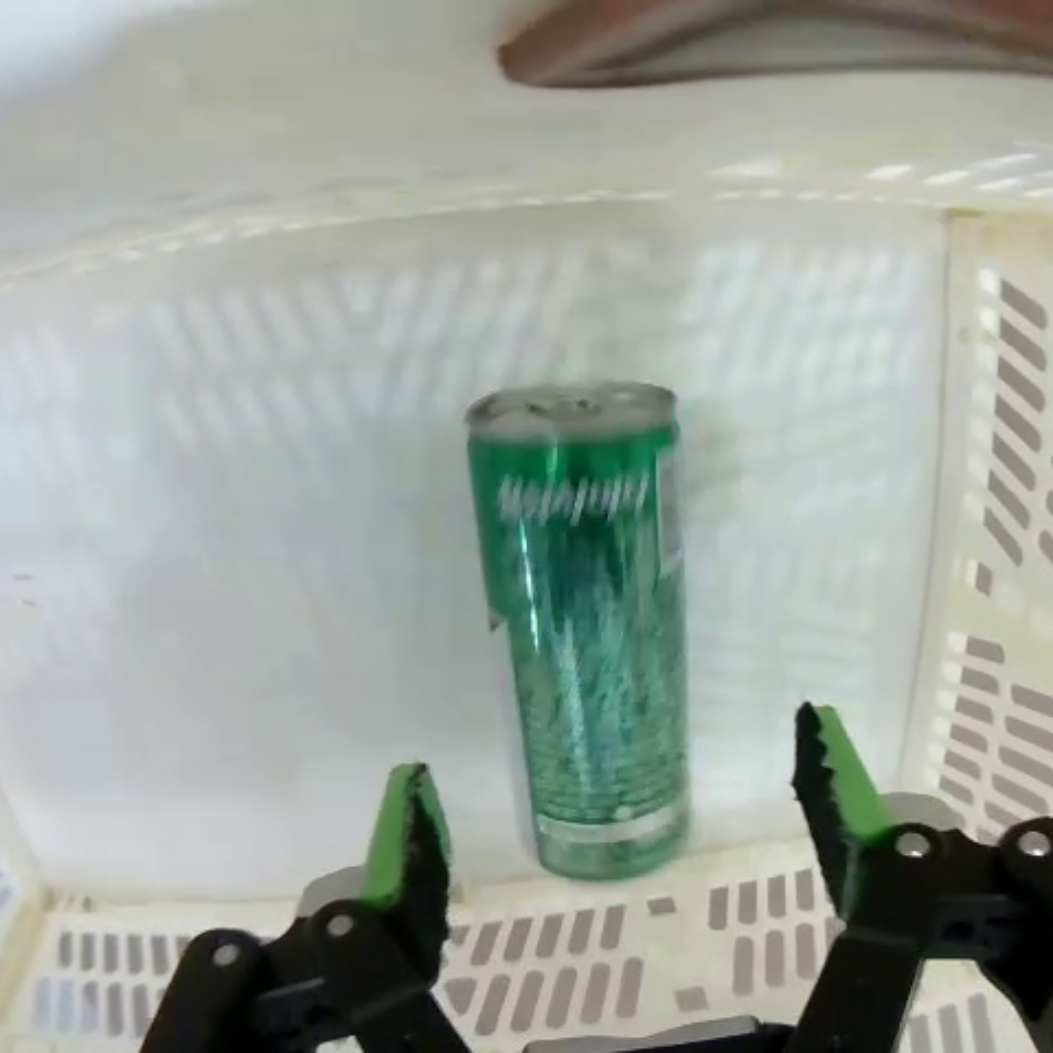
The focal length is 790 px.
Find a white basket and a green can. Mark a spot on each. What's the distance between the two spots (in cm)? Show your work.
White basket: pixel (174, 602), depth: about 22.8 cm
Green can: pixel (573, 466), depth: about 17.7 cm
Gap in the image plane: about 13.0 cm
Depth gap = 22.8 - 17.7 = 5.1 cm
Total distance = sqrt(gap in the image plane^2 + depth gap^2) = sqrt(13.0^2 + 5.1^2) = 14.0 cm
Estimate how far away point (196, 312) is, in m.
0.20
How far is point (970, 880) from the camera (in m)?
0.09
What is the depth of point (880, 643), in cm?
26.5
